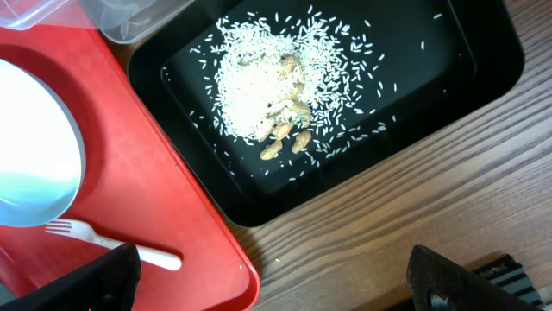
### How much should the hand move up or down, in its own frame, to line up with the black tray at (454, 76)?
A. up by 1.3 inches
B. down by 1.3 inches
A

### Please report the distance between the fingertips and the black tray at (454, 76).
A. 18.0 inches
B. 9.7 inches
B

